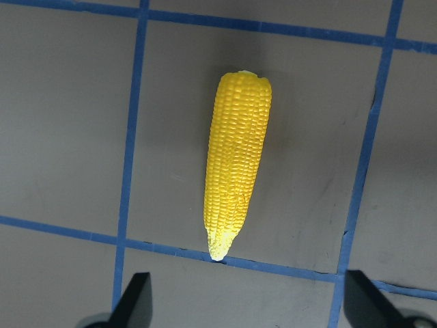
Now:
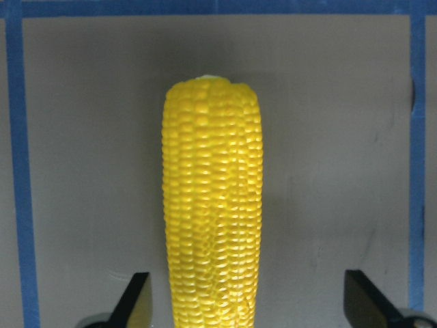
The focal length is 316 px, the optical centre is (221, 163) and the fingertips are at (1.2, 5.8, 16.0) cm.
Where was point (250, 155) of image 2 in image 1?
[259, 118]
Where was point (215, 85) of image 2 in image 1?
[247, 77]
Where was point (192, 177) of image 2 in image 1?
[226, 124]
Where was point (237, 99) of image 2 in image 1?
[257, 87]
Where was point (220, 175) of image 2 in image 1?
[241, 126]
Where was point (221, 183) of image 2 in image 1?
[241, 130]
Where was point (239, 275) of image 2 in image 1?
[242, 180]
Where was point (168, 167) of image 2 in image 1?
[215, 118]
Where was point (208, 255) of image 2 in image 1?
[228, 166]
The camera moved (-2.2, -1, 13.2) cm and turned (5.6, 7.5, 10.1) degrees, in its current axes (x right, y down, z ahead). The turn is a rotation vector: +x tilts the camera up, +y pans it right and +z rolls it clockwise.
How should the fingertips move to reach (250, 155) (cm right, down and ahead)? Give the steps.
Same point in image 1: (259, 118)
Lens distortion: small
Without the rotation = (259, 118) rotated by (-5.6, -7.5, -10.1) degrees = (212, 147)
Parallax in x = 212 - 250 = -38 px
Pixels from centre = 212 - 221 = -9 px
Depth = (focal length * move right - pixels from centre * move ahead) / parallax = (316 * (-2.2) - (-9) * 13.2) / (-38) = (-695.2 - (-118.8)) / (-38) = -576.4 / (-38) = 15.2 cm
Right of the camera = (x - centre x) * depth / focal length = (250 - 221) * 15.2 / 316 = 1.4 cm
Down from the camera = (y - centre y) * depth / focal length = (155 - 163) * 15.2 / 316 = -0.4 cm
From the fingertips = (right, down, depth) - fingertips = (1.4, -0.4, 15.2) - (1.2, 5.8, 16.0) = (0.2, -6.2, -0.8) cm
Between the fingers? no
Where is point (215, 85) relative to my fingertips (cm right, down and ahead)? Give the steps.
Same point in image 1: (247, 77)
Lens distortion: small
Without the rotation = (247, 77) rotated by (-5.6, -7.5, -10.1) degrees = (193, 110)
Parallax in y = 110 - 85 = 25 px
Pixels from centre = 110 - 163 = -53 px
Depth = (focal length * move down - pixels from centre * move ahead) / parallax = (316 * (-1) - (-53) * 13.2) / 25 = (-316 - (-699.6)) / 25 = 383.6 / 25 = 15.3 cm
Right of the camera = (x - centre x) * depth / focal length = (215 - 221) * 15.3 / 316 = -0.3 cm
Down from the camera = (y - centre y) * depth / focal length = (85 - 163) * 15.3 / 316 = -3.8 cm
From the fingertips = (right, down, depth) - fingertips = (-0.3, -3.8, 15.3) - (1.2, 5.8, 16.0) = (-1.5, -9.6, -0.7) cm
Between the fingers? no
